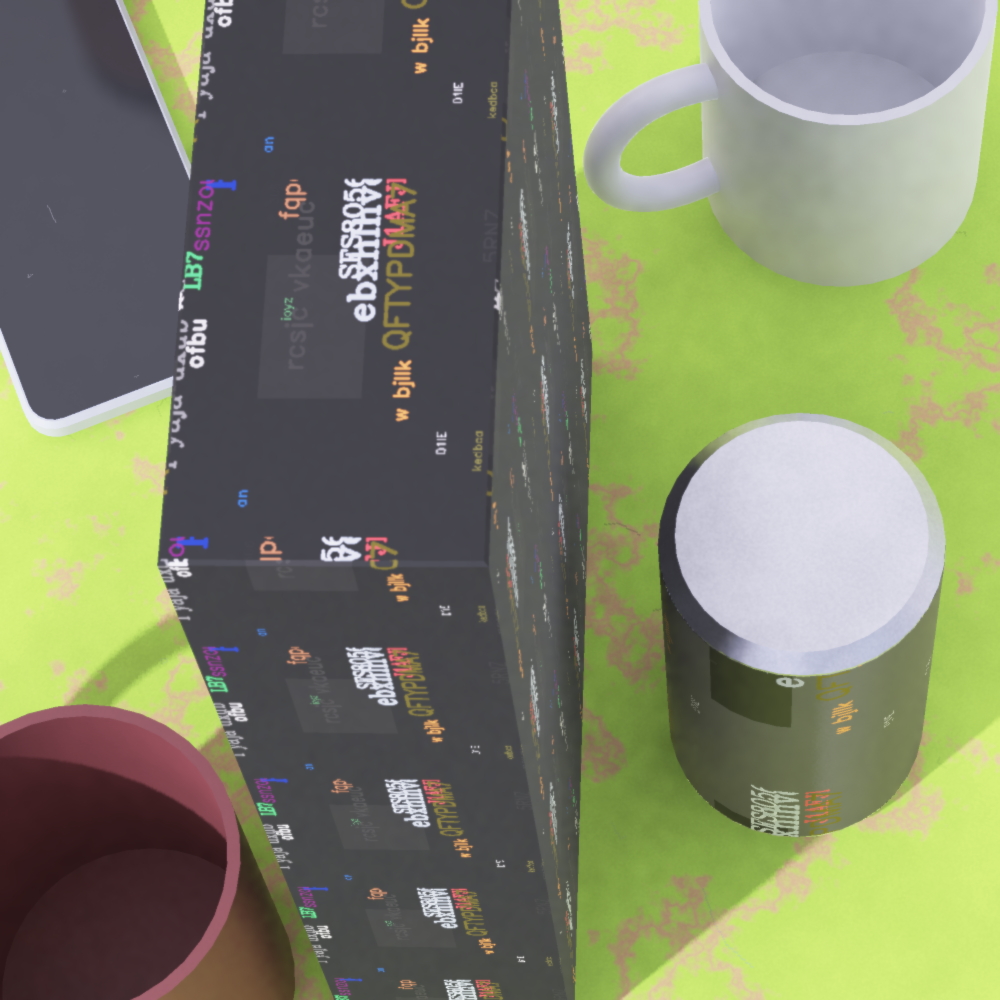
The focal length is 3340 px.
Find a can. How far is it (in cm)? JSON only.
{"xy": [799, 621], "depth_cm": 75.7}
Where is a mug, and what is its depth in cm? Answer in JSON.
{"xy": [812, 163], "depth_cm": 87.1}
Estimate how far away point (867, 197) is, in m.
0.885
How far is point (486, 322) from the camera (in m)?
0.592
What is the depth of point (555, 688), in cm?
76.3
